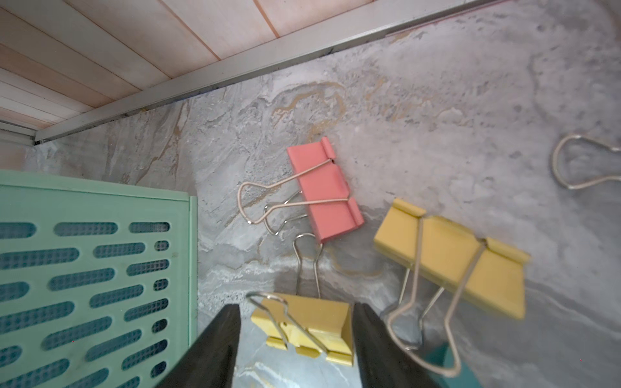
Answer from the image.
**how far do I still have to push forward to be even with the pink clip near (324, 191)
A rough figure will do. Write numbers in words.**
four centimetres

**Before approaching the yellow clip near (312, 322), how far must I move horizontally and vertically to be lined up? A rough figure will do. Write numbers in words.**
right: one centimetre, down: one centimetre

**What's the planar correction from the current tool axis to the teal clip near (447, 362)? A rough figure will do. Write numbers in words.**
right: six centimetres, down: one centimetre

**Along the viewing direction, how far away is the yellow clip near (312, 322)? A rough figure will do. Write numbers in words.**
ten centimetres

